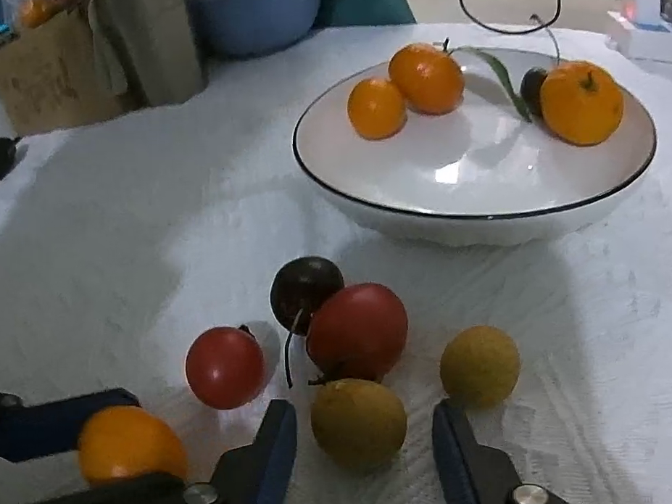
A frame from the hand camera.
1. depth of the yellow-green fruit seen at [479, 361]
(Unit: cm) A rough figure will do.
Roughly 12cm
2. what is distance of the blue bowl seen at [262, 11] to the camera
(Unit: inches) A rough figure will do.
Roughly 14in
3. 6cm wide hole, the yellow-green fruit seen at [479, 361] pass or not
Yes
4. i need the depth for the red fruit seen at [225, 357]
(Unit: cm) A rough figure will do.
Roughly 13cm
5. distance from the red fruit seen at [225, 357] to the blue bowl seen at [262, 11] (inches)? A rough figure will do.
Roughly 14in
